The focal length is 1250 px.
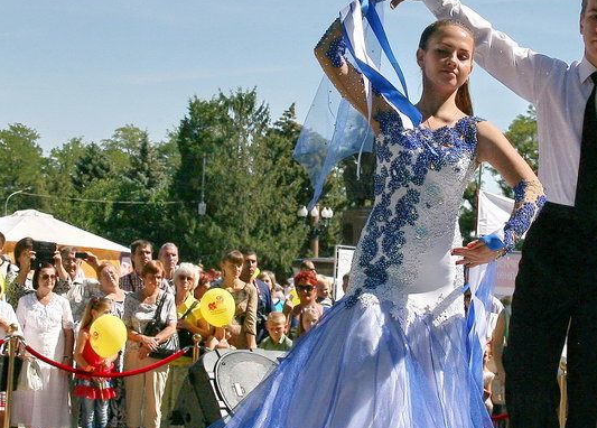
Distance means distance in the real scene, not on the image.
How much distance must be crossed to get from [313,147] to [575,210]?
119cm

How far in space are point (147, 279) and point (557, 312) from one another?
5659mm

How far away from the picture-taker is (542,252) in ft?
18.4

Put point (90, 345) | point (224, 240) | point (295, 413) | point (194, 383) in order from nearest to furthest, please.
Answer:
point (295, 413)
point (194, 383)
point (90, 345)
point (224, 240)

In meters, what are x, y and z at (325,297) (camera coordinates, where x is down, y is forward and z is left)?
(1.04, 15.70, -0.33)

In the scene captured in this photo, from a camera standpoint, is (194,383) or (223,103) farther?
(223,103)

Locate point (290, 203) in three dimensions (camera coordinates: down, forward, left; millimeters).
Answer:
(-614, 73083, 469)

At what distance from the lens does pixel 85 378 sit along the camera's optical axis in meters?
10.1

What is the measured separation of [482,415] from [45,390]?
565 cm

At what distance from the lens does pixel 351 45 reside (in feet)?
17.4

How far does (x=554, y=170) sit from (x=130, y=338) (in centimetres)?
570

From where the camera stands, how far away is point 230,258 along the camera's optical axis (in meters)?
11.9

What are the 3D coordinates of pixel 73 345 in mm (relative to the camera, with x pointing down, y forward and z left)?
(1125, 10559, 1921)

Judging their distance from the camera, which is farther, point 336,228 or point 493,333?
point 336,228

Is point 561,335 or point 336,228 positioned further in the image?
point 336,228

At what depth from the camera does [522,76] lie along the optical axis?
577cm

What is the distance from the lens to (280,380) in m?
5.16

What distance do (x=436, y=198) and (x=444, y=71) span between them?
56cm

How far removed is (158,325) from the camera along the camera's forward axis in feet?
34.8

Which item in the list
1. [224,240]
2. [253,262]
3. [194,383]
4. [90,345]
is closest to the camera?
[194,383]

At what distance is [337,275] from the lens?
15.3 metres

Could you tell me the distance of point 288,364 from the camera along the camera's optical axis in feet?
17.0

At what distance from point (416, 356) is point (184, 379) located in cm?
512
